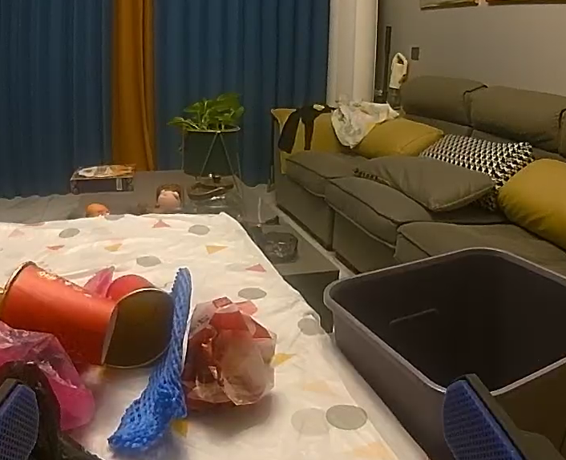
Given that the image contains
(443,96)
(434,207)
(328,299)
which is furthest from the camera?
(443,96)

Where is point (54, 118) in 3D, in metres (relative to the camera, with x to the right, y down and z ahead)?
(-1.544, -0.779, 3.069)

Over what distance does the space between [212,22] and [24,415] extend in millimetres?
3518

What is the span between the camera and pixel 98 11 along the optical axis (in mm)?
2957

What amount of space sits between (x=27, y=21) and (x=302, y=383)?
3341 millimetres

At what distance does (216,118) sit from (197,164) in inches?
7.54

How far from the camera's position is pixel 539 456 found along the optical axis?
2.95 inches

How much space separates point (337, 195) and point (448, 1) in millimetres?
1597

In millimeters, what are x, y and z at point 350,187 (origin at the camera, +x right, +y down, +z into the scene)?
(298, -188, 2164)

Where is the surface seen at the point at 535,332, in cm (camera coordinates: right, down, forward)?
(26.7, 10.4, 46.5)

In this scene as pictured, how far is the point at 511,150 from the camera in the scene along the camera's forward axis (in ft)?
6.402

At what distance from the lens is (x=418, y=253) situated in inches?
63.18

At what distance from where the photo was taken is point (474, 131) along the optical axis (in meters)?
2.440

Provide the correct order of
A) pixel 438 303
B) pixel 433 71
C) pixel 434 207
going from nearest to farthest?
pixel 438 303
pixel 434 207
pixel 433 71

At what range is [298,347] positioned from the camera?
0.436 meters

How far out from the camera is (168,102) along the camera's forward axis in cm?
332.1

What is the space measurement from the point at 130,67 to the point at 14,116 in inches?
34.19

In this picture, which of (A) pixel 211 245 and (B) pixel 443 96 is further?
(B) pixel 443 96

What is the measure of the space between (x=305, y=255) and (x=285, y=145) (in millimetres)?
1717

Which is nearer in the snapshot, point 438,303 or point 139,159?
point 438,303

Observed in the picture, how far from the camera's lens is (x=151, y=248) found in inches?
25.78

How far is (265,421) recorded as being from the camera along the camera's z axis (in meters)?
0.337

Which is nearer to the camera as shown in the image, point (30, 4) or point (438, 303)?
point (438, 303)
